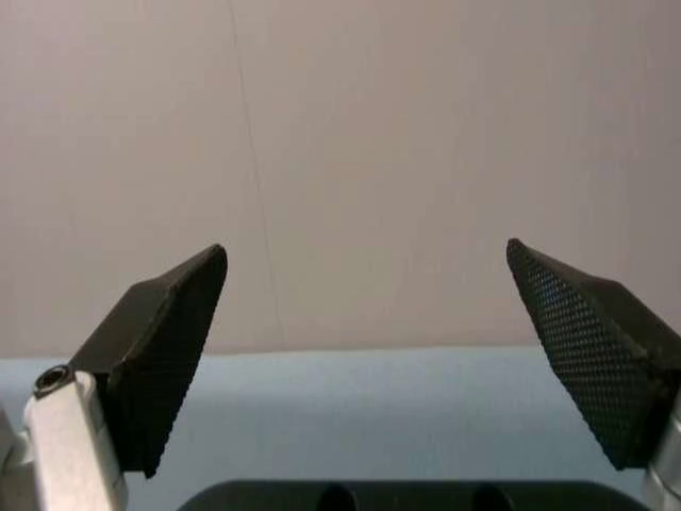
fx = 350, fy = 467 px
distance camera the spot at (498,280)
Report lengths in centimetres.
53.1 cm

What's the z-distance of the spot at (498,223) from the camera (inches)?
21.1 in

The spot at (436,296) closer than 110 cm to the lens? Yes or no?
yes

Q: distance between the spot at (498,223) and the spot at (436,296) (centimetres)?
12.8 cm

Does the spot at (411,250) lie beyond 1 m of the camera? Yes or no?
no

